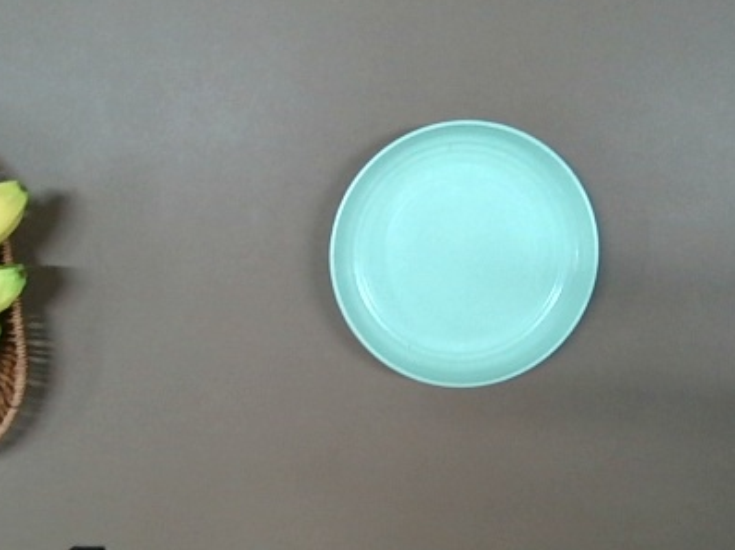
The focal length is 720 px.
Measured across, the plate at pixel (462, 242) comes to twenty centimetres.
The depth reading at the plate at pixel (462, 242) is fifty-five centimetres.
